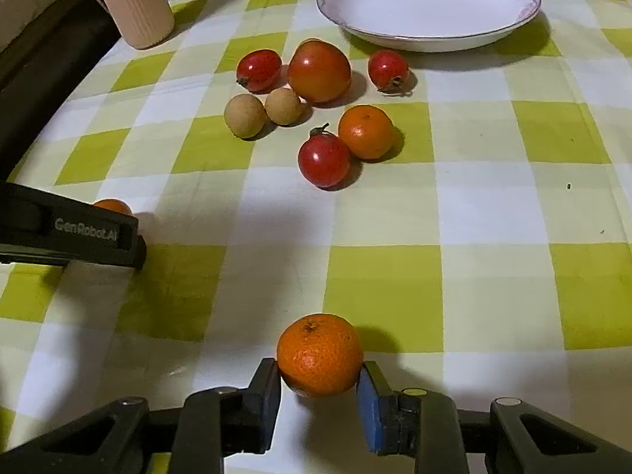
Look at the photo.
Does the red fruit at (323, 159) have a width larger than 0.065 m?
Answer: nope
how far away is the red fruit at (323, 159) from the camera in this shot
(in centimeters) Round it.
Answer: Roughly 23 cm.
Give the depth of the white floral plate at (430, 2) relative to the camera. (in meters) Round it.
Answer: Roughly 0.32 m from the viewpoint.
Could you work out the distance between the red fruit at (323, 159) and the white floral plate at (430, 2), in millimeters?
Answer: Approximately 222 mm.
